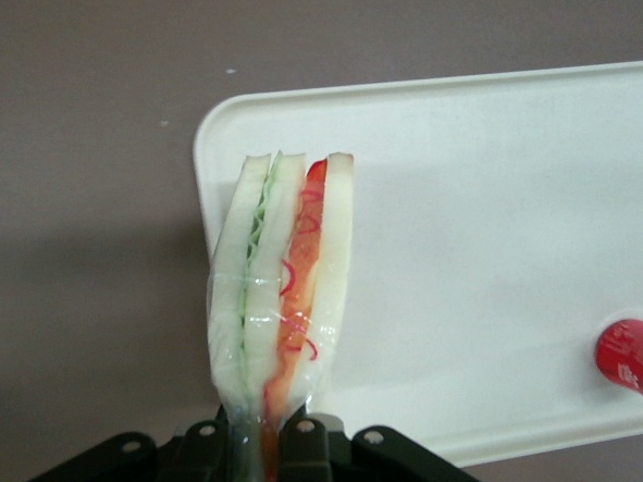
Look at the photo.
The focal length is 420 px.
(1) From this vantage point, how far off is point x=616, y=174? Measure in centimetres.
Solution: about 29.8 cm
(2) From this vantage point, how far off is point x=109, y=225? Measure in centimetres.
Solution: about 26.9 cm
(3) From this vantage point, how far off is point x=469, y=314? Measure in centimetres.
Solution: about 30.0 cm
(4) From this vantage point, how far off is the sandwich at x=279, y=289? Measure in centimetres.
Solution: about 13.5 cm
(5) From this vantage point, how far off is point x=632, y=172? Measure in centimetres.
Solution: about 29.9 cm
